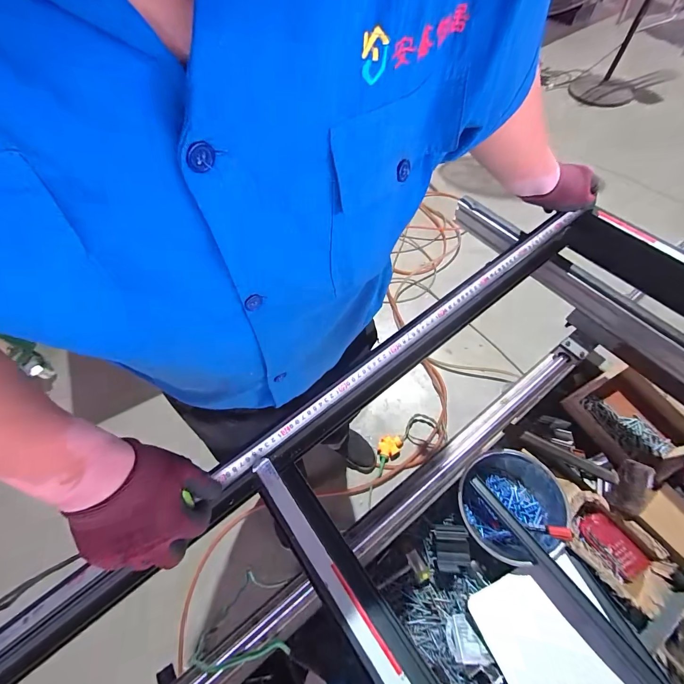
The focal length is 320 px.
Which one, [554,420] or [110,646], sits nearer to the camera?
[554,420]

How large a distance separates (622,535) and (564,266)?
55.8cm

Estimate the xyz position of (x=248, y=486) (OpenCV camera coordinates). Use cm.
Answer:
(-14.1, 21.8, 48.8)

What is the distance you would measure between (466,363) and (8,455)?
151.9 centimetres

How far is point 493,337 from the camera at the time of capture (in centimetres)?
150.1

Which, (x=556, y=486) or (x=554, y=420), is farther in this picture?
(x=554, y=420)

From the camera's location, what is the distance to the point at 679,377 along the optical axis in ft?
1.883

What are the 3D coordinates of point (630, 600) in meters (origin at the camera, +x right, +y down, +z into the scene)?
(0.536, 0.479, 0.601)

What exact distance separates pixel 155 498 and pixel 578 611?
72.9 cm

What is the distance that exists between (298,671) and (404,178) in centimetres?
81.8

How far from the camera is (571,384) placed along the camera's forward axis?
0.855m

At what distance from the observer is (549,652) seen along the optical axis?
591mm

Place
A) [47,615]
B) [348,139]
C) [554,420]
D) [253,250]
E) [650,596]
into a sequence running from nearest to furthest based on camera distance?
1. [348,139]
2. [253,250]
3. [47,615]
4. [650,596]
5. [554,420]

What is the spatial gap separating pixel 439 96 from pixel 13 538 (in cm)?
247.5

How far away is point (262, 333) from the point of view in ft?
0.932

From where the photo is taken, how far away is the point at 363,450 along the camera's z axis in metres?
1.347

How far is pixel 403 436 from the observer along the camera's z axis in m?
1.370

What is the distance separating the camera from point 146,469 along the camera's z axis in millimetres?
313

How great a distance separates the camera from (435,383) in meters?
1.497

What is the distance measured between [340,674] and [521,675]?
357 mm

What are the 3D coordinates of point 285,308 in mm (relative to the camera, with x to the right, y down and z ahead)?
(-49, -29, 282)

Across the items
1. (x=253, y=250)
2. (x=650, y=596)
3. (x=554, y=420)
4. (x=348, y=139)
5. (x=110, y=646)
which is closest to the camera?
(x=348, y=139)
